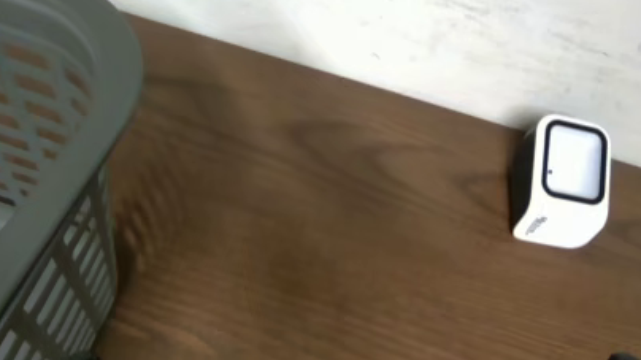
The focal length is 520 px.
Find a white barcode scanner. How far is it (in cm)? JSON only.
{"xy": [564, 156], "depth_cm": 53.7}
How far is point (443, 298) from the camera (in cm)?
51.6
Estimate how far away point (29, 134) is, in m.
0.360
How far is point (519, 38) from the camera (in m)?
0.539
